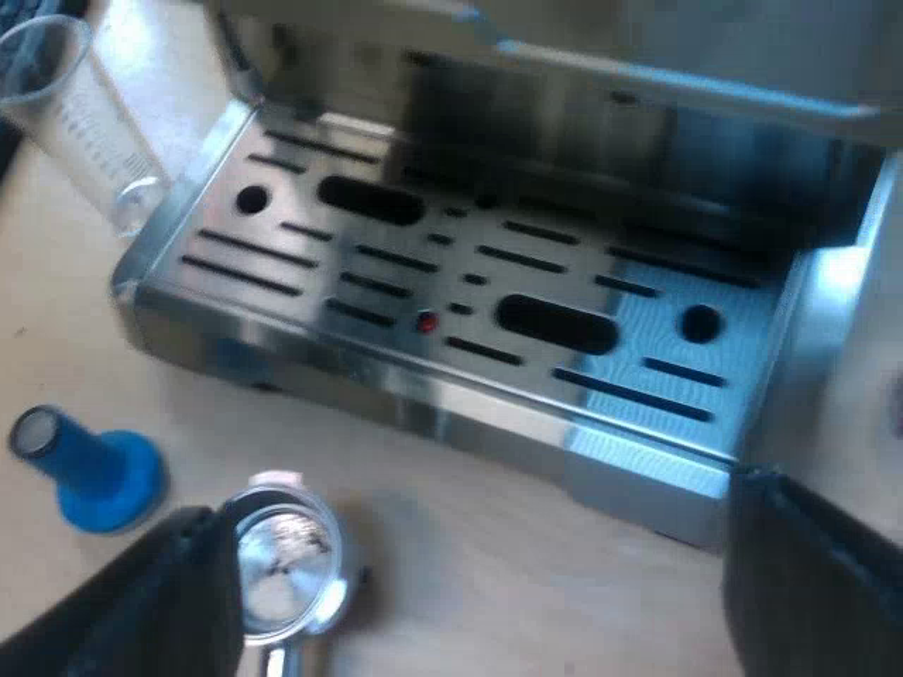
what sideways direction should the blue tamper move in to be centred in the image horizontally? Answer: right
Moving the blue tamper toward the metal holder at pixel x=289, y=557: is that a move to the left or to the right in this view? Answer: right
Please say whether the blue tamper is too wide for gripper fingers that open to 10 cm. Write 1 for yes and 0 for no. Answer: 0
